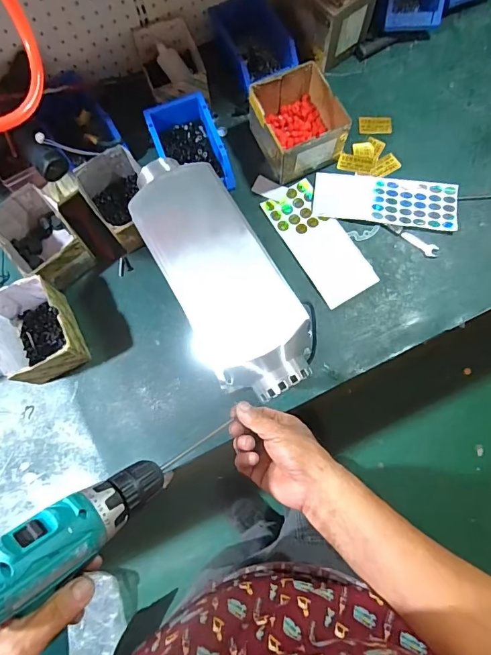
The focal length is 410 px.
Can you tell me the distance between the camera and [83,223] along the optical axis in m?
0.767

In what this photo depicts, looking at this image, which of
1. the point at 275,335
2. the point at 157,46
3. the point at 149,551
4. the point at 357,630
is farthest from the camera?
the point at 149,551

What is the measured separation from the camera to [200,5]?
78.9 centimetres

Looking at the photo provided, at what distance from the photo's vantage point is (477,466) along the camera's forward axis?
1.354 m

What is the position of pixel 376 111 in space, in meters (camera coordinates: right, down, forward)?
(0.265, -0.436, 0.829)

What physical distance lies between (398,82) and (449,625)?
0.911m

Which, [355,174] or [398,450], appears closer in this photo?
[355,174]

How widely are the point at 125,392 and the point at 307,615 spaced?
1.558 feet

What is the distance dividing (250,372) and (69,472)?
38.1 centimetres

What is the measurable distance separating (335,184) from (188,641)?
0.726 meters

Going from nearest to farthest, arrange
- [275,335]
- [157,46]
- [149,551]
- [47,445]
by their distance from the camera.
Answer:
[275,335] → [47,445] → [157,46] → [149,551]

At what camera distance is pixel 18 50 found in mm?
707

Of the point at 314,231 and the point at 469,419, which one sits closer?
the point at 314,231

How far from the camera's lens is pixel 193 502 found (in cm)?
133.6

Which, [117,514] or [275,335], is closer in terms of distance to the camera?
[117,514]

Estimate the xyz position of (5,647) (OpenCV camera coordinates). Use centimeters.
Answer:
(-17.6, 23.4, 30.0)

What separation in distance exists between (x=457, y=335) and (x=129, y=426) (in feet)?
3.756

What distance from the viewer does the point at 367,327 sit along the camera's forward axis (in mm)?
726

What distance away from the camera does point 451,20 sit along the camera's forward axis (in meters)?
0.850

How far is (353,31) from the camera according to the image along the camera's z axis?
783 millimetres

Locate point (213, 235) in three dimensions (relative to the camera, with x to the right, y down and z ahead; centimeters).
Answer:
(-4.4, -12.7, 56.3)

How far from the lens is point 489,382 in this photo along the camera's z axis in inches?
53.95

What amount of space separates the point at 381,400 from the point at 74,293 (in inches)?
41.51
